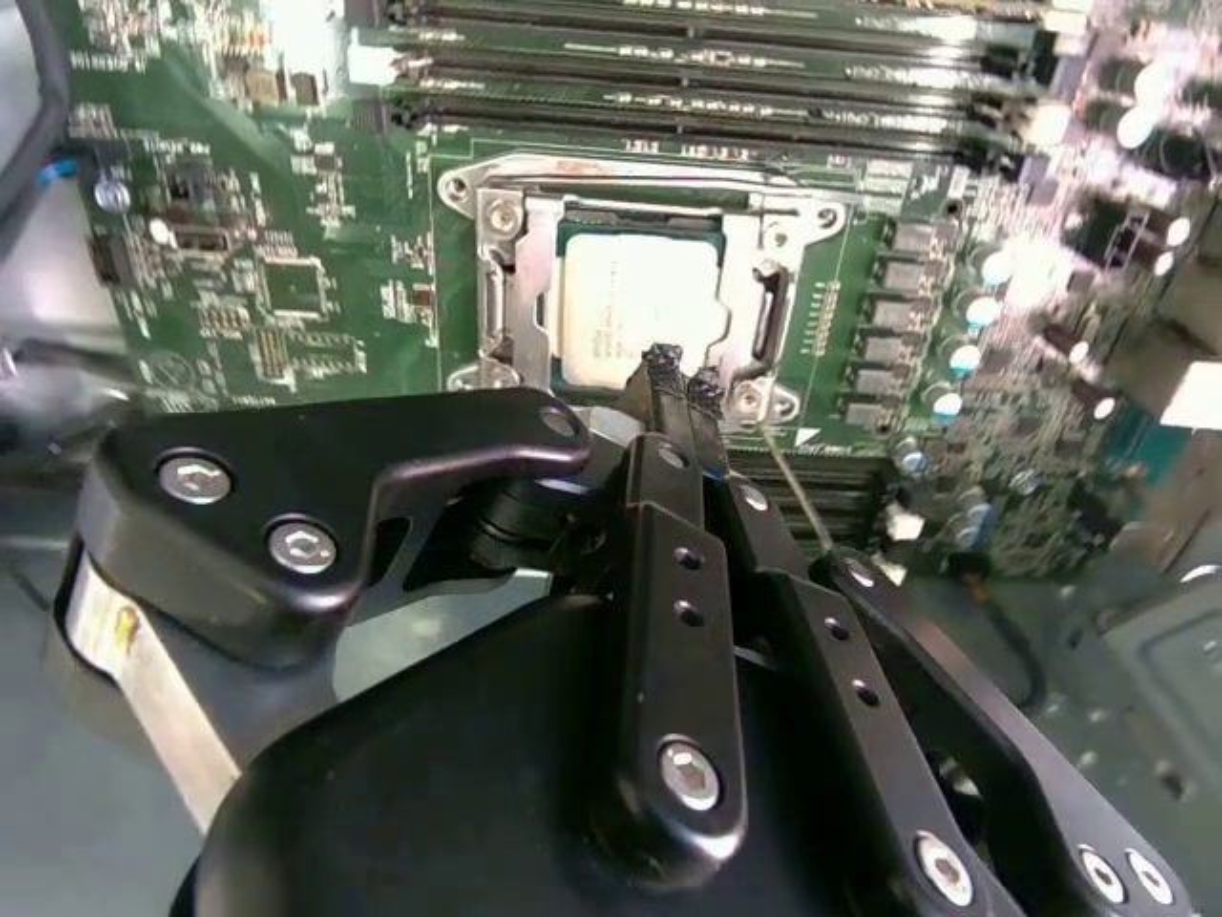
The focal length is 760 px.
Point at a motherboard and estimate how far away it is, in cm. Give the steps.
Pixel: (923, 220)
Edges: (109, 287), (1207, 287)
Apparent size = 1207 − 109 = 1098 px
Real size ≈ 28.8 cm
Depth = focal length × real size ÷ apparent size = 760 × 28.8 ÷ 1098 = 19.9 cm
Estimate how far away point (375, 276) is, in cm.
20.2
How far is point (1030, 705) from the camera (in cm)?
21.1
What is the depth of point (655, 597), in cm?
8.2
